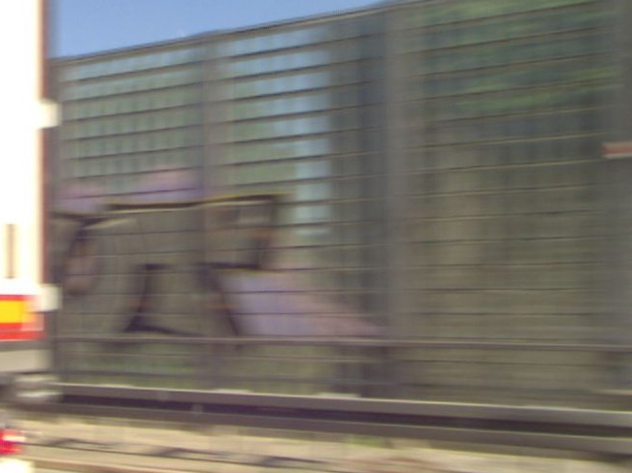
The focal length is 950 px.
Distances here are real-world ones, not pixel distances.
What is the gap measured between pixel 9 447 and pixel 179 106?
22.2 feet

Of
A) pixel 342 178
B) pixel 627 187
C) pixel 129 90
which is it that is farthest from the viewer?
pixel 129 90

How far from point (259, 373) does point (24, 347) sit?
6135 millimetres

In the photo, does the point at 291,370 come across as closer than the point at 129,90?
Yes

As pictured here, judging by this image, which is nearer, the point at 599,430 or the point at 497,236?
the point at 599,430

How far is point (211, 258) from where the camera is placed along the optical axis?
10230 millimetres

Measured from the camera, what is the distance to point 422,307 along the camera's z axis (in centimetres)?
956

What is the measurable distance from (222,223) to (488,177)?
2.72 metres

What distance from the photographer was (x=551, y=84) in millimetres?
9695

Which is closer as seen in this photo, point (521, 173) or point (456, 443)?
point (456, 443)

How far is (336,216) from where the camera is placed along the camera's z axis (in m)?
10.5

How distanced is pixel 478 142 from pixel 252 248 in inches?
95.4

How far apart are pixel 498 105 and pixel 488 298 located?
72.8 inches

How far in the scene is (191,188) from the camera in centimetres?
1041

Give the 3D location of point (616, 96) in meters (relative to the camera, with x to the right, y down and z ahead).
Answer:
(2.63, -1.19, 9.40)

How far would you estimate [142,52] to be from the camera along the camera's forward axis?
17.6 ft

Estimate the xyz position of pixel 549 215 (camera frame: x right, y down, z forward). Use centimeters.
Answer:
(202, -16, 911)

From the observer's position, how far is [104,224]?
10.8 metres

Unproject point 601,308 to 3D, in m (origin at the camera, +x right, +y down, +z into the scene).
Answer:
(2.57, 0.66, 9.47)

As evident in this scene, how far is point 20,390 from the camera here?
3983mm

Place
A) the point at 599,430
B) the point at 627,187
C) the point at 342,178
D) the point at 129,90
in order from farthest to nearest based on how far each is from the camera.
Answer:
the point at 129,90, the point at 342,178, the point at 627,187, the point at 599,430

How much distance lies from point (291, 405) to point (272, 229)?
2.26 meters

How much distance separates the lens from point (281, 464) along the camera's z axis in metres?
8.74
